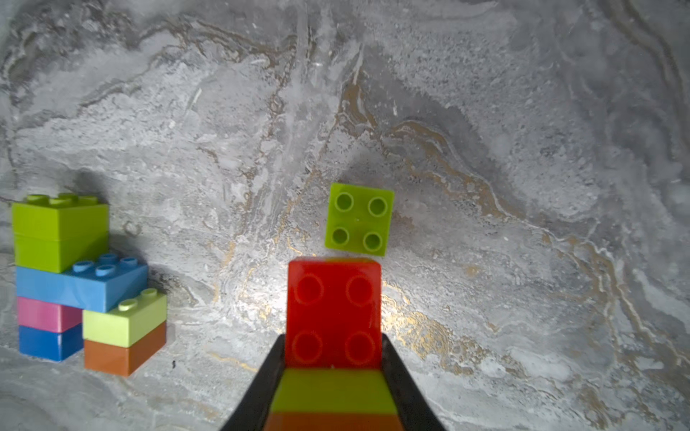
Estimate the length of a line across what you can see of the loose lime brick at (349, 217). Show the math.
Actual span ≈ 3.1 cm
Opposite edges: (328, 214), (390, 224)
Span in pixels = √((390 − 328)² + (224 − 214)²) = 63 px
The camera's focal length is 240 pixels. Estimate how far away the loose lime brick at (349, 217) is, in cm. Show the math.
Distance from the camera = focal length × actual span ÷ span in pixels = 240 × 3.1 ÷ 63 = 11.8 cm
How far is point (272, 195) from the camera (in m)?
0.162
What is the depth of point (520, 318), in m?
0.156
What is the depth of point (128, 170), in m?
0.170
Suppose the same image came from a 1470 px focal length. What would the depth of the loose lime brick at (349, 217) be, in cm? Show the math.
Distance from the camera = focal length × actual span ÷ span in pixels = 1470 × 3.1 ÷ 63 = 72.3 cm
